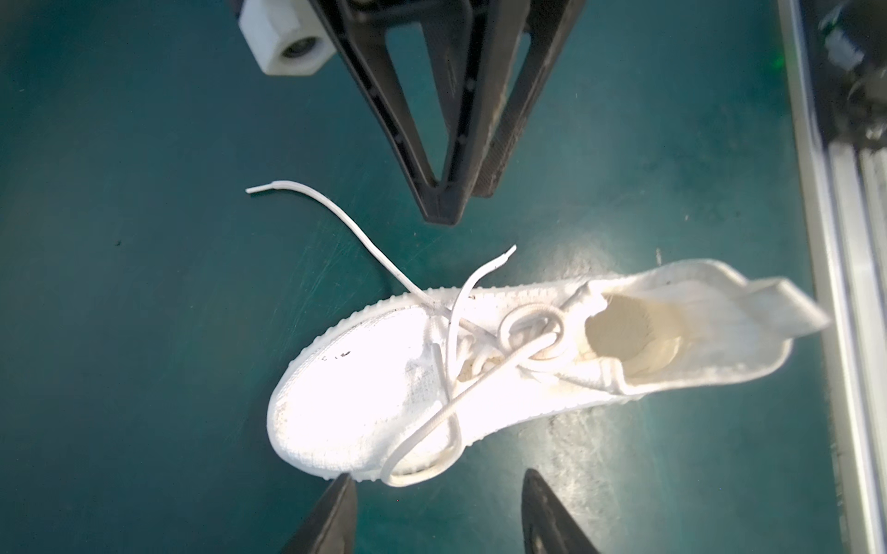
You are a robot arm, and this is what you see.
[request] How far does the hand need to go straight ahead to be even with the shoe at pixel (366, 382)?
[reply] Close to 6.9 cm.
[request] Is the shoe at pixel (366, 382) located at the right of the gripper, in this picture? Answer yes or no.
[reply] no
